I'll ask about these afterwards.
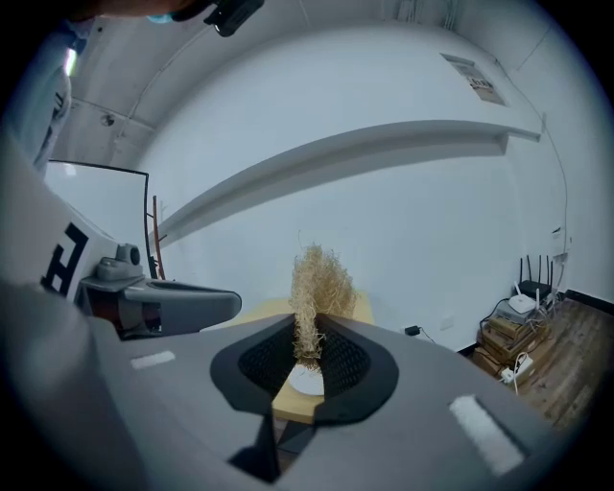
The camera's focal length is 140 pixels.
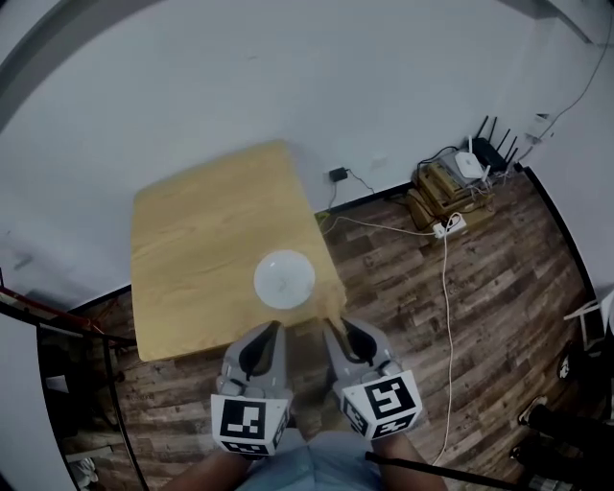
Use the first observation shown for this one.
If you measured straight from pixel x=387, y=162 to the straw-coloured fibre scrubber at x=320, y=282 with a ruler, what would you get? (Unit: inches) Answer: around 32.2 inches
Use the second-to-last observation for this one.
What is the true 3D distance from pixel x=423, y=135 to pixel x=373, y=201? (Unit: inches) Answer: around 19.7 inches
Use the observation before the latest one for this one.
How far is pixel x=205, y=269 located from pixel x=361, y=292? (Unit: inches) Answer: around 45.3 inches
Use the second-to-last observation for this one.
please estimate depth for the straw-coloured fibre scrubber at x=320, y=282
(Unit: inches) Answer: around 4.5 inches
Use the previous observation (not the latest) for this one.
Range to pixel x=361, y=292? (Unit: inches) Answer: around 25.3 inches
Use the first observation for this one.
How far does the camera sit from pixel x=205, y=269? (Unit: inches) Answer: around 40.1 inches
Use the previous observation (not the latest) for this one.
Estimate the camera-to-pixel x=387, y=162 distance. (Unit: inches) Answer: around 25.7 inches
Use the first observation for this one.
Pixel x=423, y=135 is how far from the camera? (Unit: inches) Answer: around 22.1 inches
